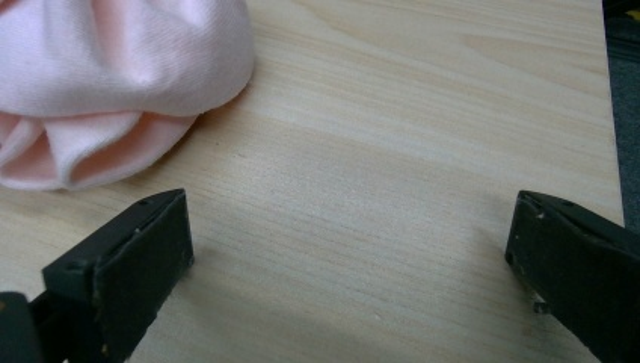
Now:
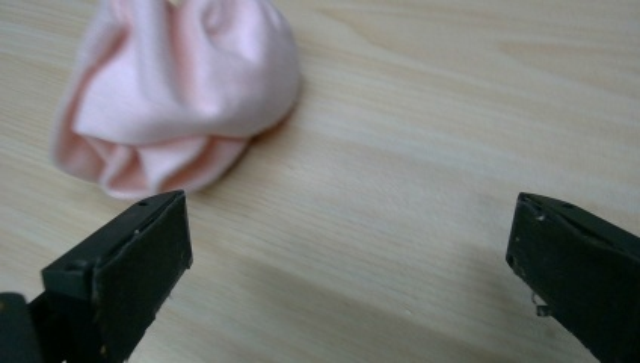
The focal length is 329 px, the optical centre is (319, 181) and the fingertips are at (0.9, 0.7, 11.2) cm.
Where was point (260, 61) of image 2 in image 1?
[208, 27]
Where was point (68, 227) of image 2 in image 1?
out of view
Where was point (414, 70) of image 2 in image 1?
[377, 57]
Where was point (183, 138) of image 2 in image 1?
[107, 113]
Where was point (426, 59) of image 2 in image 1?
[389, 47]
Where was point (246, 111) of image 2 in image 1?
[189, 84]
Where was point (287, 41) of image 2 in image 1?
[240, 11]
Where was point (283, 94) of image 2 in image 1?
[234, 70]
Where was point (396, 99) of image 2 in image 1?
[358, 85]
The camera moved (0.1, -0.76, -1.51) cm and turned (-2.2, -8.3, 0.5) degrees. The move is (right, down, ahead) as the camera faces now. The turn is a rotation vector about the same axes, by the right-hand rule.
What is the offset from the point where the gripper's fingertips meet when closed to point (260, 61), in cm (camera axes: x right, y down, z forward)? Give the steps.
Same point in image 1: (208, 27)
Lens distortion: small
Without the rotation = (208, 27) rotated by (2.2, 8.3, -0.5) degrees = (256, 18)
Shift in y = 18 - 61 = -43 px
Pixels from centre = 18 - 181 = -163 px
Depth = (focal length * move down - pixels from centre * move ahead) / shift = (329 * (-0.76) - (-163) * (-1.51)) / (-43) = (-250.04 - 246.13) / (-43) = -496.17 / (-43) = 11.5 cm
Right of the camera = (x - centre x) * depth / focal length = (260 - 319) * 11.5 / 329 = -2.1 cm
Down from the camera = (y - centre y) * depth / focal length = (61 - 181) * 11.5 / 329 = -4.2 cm
Offset = (right, down, depth) - fingertips = (-2.1, -4.2, 11.5) - (0.9, 0.7, 11.2) = (-3.0, -4.9, 0.3) cm
Between the fingers? no
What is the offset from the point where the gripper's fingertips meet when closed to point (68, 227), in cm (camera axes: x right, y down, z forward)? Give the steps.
Same point in image 1: out of view, so can't triangulate
Depth: about 12.9 cm
Right of the camera = (x - centre x) * depth / focal length = (68 - 319) * 12.9 / 329 = -9.8 cm
Down from the camera = (y - centre y) * depth / focal length = (227 - 181) * 12.9 / 329 = 1.8 cm
Offset = (right, down, depth) - fingertips = (-9.8, 1.8, 12.9) - (0.9, 0.7, 11.2) = (-10.7, 1.1, 1.7) cm
Between the fingers? no
